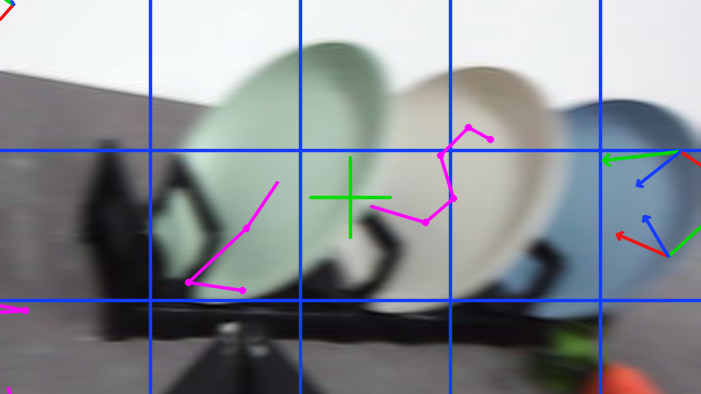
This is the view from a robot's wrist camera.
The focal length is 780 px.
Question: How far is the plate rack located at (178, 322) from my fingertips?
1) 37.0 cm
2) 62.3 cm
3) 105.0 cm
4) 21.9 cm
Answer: 1)

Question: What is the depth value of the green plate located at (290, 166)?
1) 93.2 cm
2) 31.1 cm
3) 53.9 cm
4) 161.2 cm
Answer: 3)

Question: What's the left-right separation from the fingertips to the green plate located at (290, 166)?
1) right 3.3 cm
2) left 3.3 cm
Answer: 1)

